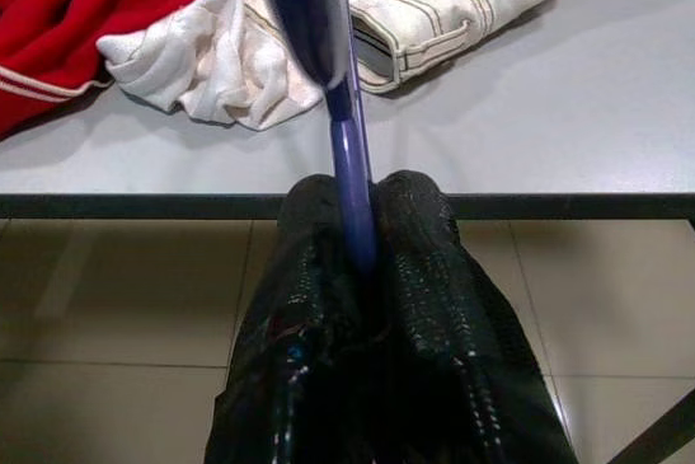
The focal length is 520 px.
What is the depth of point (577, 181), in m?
0.231
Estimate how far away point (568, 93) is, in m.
0.262
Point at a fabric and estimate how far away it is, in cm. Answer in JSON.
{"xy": [205, 60], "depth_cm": 24.8}
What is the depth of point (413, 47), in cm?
24.6
